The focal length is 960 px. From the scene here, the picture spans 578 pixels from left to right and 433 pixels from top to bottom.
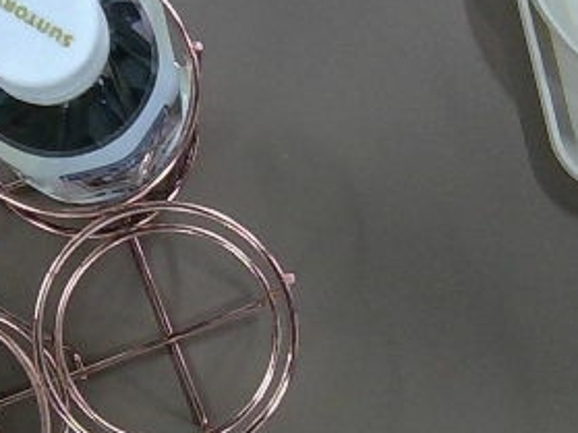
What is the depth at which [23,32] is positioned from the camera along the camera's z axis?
21.6 centimetres

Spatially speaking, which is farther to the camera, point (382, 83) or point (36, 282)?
point (382, 83)

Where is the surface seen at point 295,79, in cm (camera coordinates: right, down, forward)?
(0.2, -6.1, 44.4)

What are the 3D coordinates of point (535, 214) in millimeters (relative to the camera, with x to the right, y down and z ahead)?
(111, 0, 449)

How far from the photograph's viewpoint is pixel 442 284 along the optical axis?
1.441ft

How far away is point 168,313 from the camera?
0.425 metres

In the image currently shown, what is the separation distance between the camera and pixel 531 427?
435mm

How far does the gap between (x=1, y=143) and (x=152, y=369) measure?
0.623 ft

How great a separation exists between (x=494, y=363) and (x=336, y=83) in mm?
144

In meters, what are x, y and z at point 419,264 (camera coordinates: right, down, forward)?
(0.058, 0.022, 0.439)

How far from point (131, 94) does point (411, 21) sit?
232mm

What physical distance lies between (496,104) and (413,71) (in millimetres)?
40

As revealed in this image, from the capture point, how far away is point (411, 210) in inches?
17.41

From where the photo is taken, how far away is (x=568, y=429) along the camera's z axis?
437 mm

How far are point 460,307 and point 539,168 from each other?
0.239ft

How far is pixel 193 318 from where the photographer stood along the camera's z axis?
42.6cm

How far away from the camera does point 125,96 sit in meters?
0.249

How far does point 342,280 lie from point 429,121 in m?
0.083

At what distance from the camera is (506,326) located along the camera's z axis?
17.33 inches
